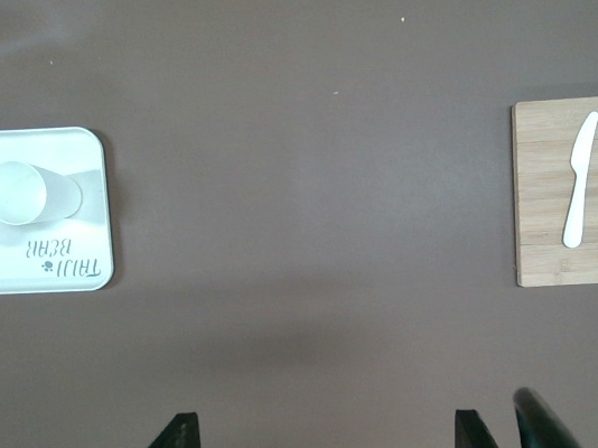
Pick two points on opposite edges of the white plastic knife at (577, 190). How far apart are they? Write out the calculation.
Actual span ≈ 16.9 cm
Opposite edges: (569, 247), (588, 115)
Span in pixels = √((588 - 569)² + (247 - 115)²) = 133 px
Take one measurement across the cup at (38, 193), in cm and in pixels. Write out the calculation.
Actual span ≈ 6.5 cm
Opposite edges: (38, 167), (38, 222)
Span in pixels = 222 - 167 = 55 px
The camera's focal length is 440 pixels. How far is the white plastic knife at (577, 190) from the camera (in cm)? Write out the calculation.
Depth = focal length × actual span / span in pixels = 440 × 16.9 / 133 = 55.9 cm
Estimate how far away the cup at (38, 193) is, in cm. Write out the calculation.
Depth = focal length × actual span / span in pixels = 440 × 6.5 / 55 = 52.0 cm
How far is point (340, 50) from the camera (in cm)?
56.3
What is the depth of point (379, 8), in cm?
55.7
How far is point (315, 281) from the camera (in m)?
0.589
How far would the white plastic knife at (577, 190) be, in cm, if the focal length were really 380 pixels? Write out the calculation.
Depth = focal length × actual span / span in pixels = 380 × 16.9 / 133 = 48.3 cm
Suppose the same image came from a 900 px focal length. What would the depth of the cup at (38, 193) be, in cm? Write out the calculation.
Depth = focal length × actual span / span in pixels = 900 × 6.5 / 55 = 106.4 cm
